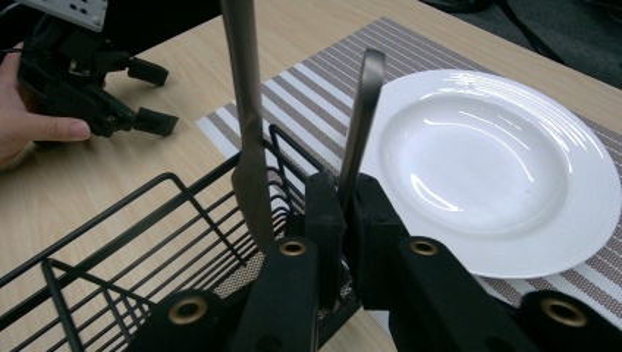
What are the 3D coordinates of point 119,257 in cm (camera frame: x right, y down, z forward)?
(-16.1, 6.9, 26.6)

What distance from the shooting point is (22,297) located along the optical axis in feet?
0.83

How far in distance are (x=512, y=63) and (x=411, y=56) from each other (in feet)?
0.39

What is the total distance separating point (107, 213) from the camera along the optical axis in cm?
12.0

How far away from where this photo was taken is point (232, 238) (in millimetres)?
270

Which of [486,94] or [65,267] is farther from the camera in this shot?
[486,94]

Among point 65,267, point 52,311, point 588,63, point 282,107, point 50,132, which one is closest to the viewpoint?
point 65,267

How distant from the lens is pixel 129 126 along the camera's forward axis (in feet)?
1.00

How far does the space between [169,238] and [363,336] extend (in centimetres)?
15.1

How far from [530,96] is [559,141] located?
52 mm

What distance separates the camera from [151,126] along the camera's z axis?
0.32m

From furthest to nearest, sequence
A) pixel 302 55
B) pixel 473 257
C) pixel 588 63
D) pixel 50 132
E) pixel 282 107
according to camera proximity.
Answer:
pixel 588 63, pixel 302 55, pixel 282 107, pixel 50 132, pixel 473 257

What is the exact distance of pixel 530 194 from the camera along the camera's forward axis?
26.7 centimetres

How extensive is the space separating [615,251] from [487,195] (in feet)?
0.32

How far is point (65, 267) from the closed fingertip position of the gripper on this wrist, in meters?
0.11

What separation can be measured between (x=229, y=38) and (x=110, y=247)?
89 mm

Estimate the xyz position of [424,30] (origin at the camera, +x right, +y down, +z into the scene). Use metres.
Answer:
(0.153, -0.195, 0.425)

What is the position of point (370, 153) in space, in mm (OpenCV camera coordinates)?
(52, -19, 278)

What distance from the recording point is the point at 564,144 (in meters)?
0.27

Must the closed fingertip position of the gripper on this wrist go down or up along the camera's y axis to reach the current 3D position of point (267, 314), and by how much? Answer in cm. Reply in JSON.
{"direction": "down", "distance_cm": 1.6}

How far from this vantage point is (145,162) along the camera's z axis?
0.32 meters

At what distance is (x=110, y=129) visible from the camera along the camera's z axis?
28.4 centimetres

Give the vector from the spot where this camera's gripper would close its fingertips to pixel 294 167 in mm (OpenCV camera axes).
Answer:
(-16, -10, 32)

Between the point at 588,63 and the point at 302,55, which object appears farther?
the point at 588,63

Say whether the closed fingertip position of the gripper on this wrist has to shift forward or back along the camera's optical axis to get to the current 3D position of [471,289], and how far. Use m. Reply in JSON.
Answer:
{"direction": "back", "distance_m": 0.054}

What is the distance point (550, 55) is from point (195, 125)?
5.045 feet

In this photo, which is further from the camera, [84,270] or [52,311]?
[52,311]
